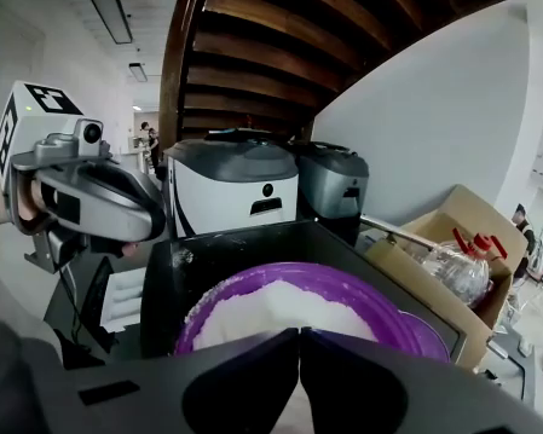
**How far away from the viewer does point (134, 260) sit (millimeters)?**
I'd estimate 490 millimeters.

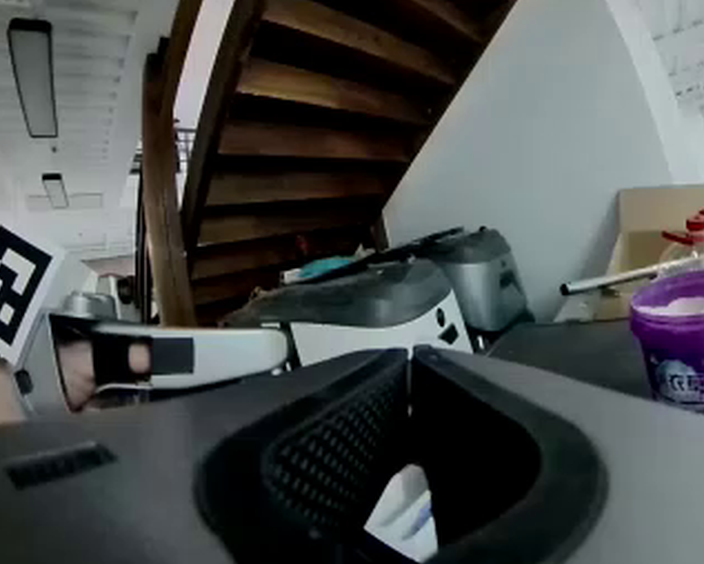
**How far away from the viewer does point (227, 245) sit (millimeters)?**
I'd estimate 1946 millimeters.

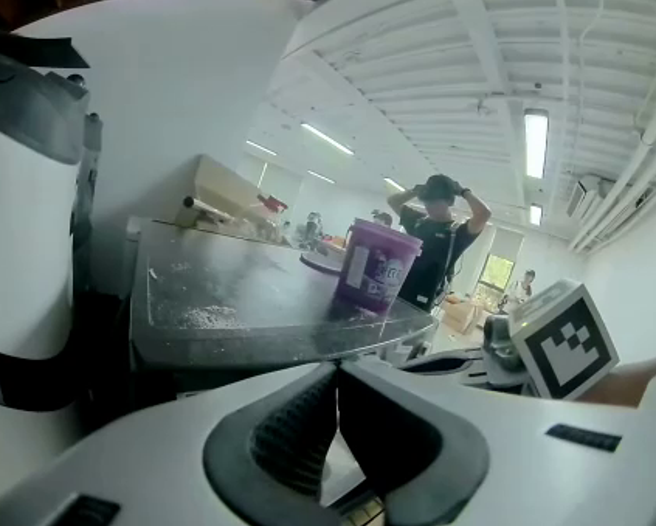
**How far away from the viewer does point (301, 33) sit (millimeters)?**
I'd estimate 1415 millimeters.

